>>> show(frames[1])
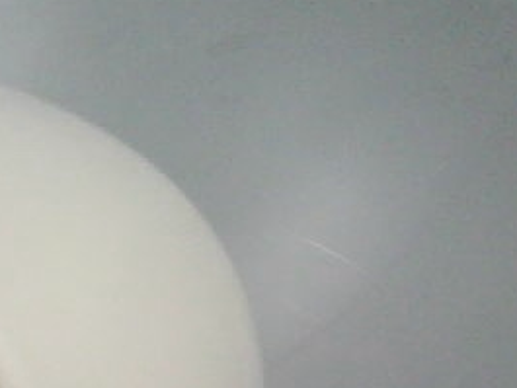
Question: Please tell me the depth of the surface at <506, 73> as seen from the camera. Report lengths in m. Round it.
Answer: 1.7 m

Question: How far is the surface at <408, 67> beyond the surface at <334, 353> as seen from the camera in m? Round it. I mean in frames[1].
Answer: 0.4 m

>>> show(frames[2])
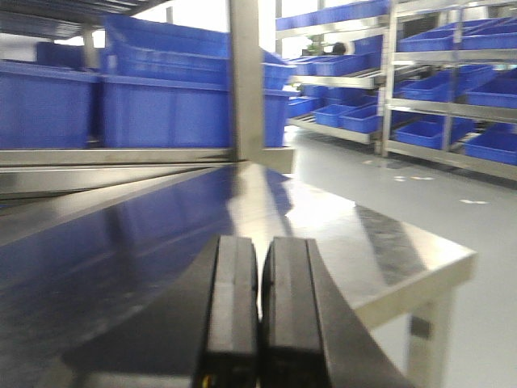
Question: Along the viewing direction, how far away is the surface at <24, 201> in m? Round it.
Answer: 0.7 m

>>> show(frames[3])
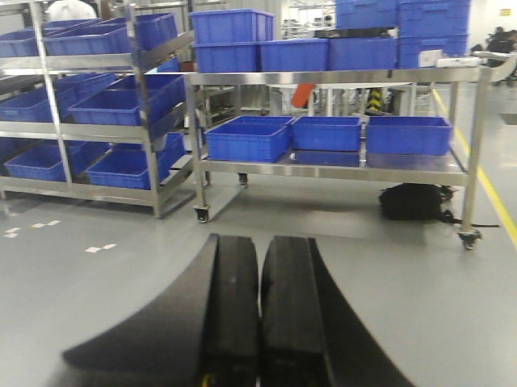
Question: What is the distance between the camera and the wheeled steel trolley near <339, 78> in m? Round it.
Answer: 1.9 m

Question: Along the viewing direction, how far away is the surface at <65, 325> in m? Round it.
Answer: 1.5 m

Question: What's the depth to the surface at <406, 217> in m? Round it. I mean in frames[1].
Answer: 1.5 m

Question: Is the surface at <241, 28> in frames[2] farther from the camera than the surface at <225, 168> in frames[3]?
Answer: No

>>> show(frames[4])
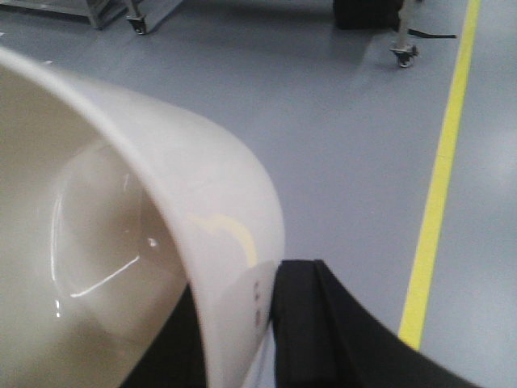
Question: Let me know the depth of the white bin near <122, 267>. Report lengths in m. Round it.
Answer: 0.2 m

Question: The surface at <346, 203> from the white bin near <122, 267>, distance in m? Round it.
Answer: 1.2 m

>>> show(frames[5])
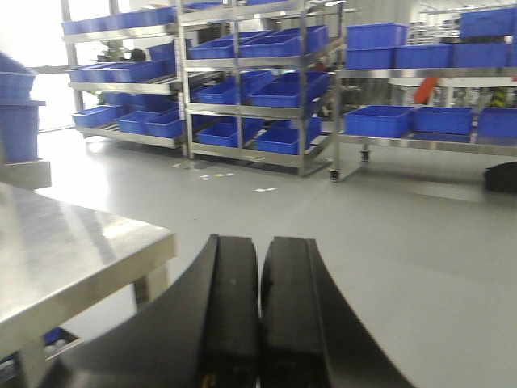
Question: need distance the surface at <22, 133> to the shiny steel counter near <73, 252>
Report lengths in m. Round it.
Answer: 0.6 m

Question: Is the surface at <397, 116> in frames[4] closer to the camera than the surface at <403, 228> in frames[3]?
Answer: Yes

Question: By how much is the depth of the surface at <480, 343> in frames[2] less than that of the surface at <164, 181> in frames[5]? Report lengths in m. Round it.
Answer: 1.8 m

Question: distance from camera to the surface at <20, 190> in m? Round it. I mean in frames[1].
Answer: 0.1 m

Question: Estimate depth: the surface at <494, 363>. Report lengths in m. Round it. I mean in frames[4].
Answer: 1.0 m

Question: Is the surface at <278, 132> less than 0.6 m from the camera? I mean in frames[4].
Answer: No

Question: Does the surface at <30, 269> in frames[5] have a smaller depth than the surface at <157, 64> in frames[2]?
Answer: Yes

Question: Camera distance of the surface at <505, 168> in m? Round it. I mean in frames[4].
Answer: 1.3 m

